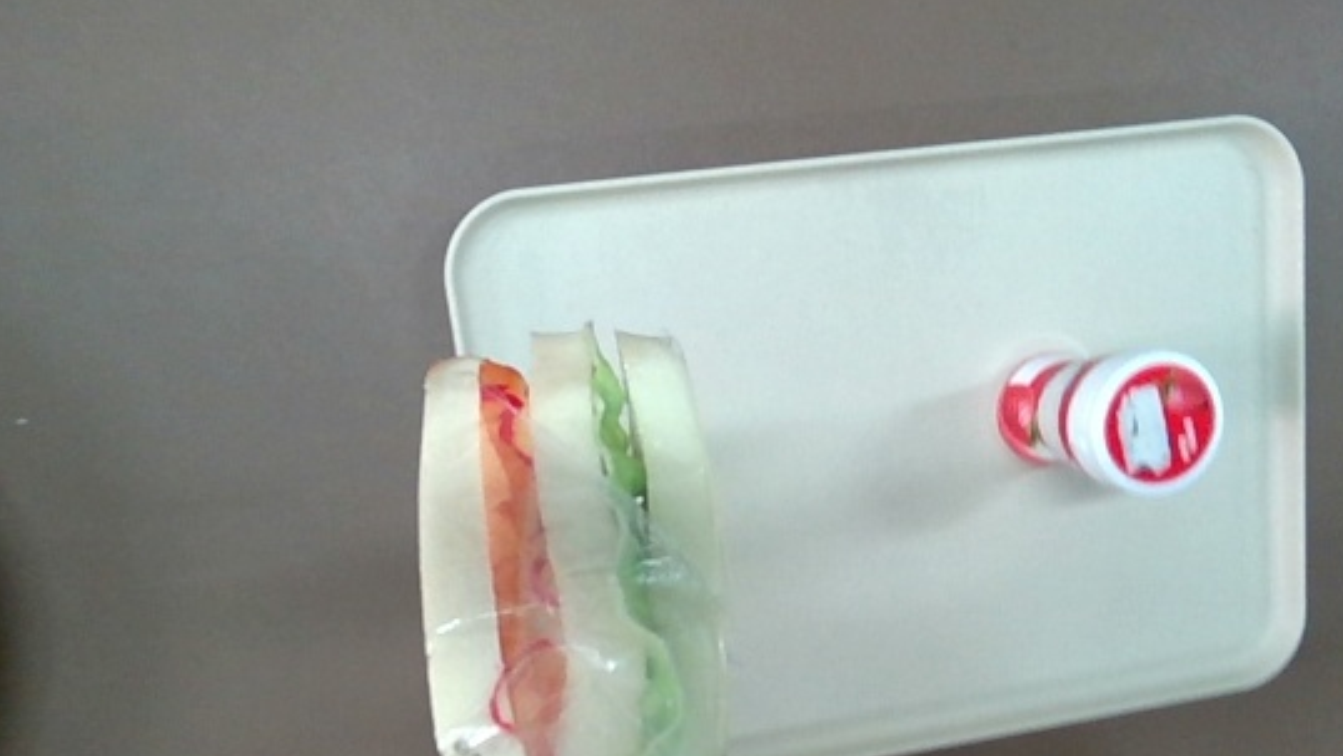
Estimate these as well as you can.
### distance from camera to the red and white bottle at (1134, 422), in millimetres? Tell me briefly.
Somewhere near 355 millimetres.

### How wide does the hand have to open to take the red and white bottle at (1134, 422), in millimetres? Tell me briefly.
Close to 47 millimetres.

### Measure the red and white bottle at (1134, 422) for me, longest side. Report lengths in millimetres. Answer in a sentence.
It's 88 millimetres long.

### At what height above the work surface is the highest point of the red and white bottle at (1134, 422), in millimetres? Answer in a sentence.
Its top is 84 millimetres up.

